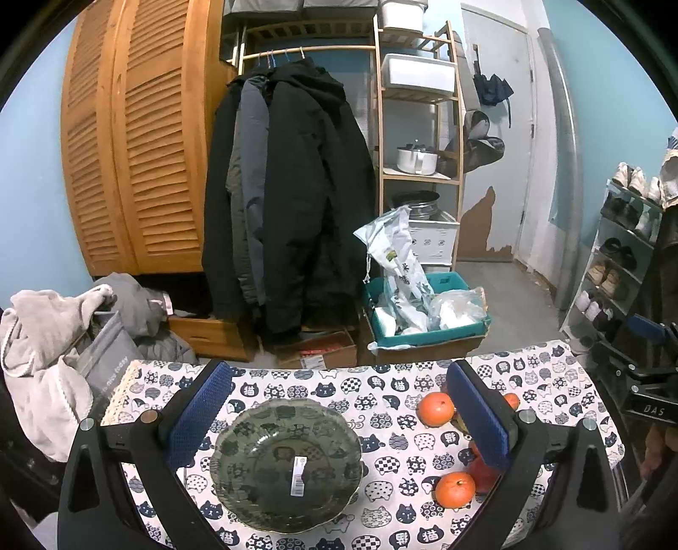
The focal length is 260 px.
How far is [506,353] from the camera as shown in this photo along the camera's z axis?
51.0 centimetres

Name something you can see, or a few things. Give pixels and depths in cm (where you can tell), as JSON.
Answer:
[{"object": "counter", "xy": [381, 383], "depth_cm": 48.0}, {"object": "glass dish", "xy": [287, 464]}]

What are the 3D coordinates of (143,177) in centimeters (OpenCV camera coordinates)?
(-61.2, -34.0, 59.8)

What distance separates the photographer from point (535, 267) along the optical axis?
1561 mm

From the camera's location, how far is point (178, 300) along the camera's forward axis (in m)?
0.95

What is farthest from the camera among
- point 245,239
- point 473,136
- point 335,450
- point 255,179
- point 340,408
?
point 473,136

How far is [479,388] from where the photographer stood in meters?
0.08

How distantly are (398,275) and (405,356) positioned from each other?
221mm

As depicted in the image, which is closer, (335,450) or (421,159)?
(335,450)

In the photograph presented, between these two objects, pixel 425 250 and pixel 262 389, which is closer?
pixel 262 389

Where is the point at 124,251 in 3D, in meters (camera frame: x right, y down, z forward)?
(-0.790, -0.127, 0.721)

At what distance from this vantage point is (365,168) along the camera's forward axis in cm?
79.7

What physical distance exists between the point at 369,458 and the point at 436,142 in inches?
44.81

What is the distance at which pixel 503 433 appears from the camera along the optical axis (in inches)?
2.37

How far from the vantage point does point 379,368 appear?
1.668 ft

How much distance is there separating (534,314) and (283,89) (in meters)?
1.64

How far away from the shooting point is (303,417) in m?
0.43

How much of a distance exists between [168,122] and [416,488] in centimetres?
101.3
